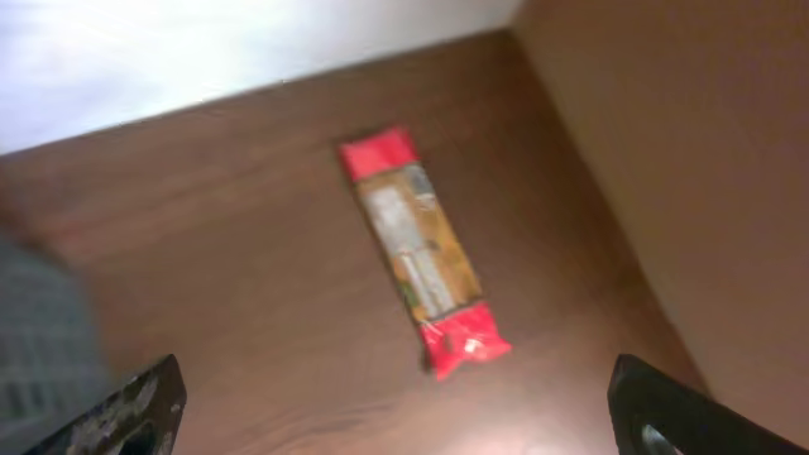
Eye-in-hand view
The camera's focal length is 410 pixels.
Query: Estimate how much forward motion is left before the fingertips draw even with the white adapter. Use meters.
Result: This photo doesn't show any white adapter.
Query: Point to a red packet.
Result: (x=424, y=268)
